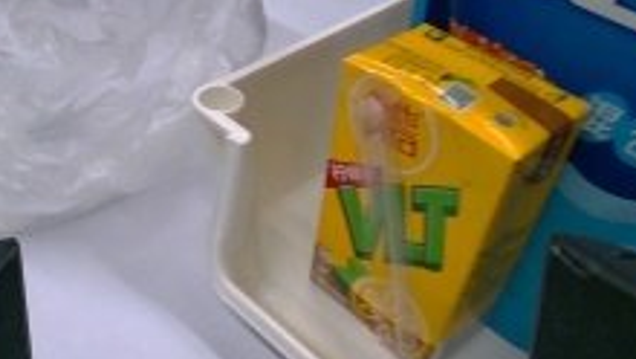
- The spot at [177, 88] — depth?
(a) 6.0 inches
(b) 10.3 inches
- b
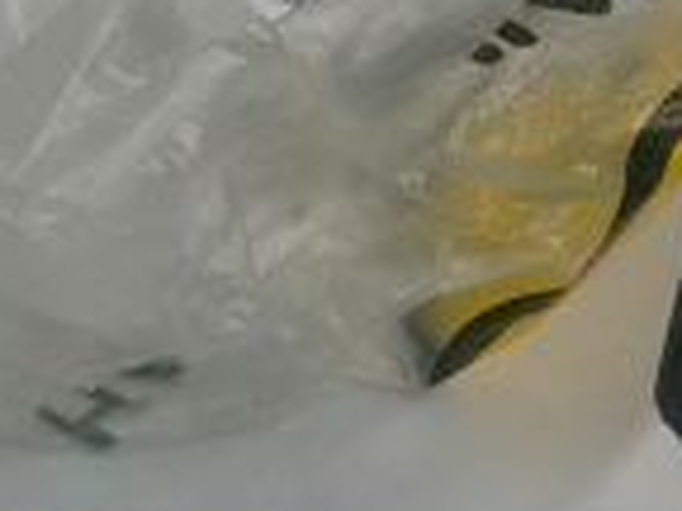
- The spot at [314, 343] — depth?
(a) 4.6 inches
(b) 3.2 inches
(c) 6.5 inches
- c
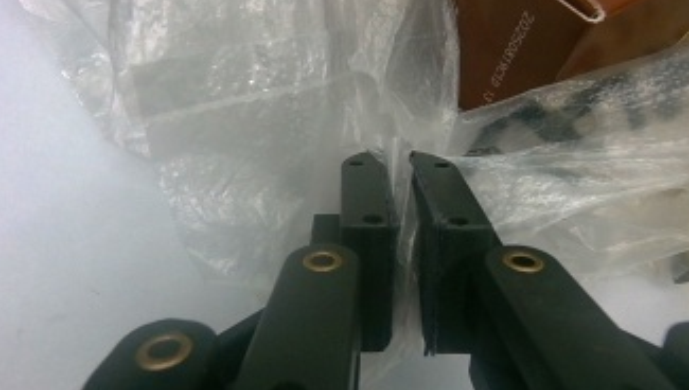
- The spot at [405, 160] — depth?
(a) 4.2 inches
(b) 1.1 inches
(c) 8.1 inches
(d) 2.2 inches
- a
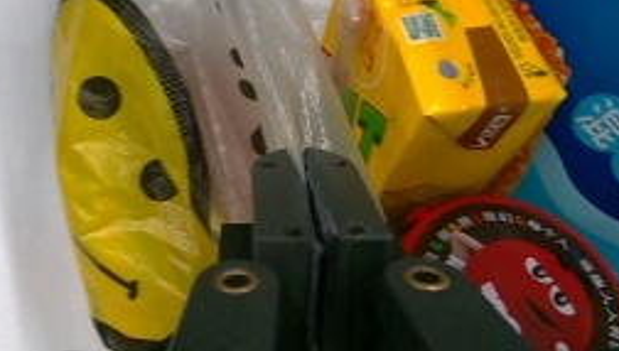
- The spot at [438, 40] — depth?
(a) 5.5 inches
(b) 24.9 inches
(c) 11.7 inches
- a
